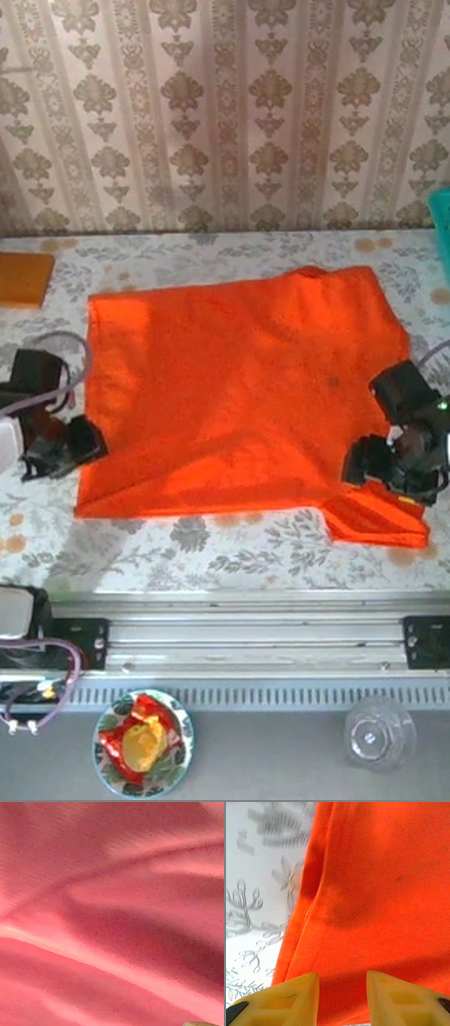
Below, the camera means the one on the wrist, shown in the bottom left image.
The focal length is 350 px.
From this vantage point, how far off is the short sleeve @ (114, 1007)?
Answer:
160 mm.
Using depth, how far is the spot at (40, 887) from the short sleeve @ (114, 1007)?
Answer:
64 mm.
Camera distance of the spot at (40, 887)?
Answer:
139 mm.
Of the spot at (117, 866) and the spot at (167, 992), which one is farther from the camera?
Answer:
The spot at (167, 992).
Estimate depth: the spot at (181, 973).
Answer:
147 mm.
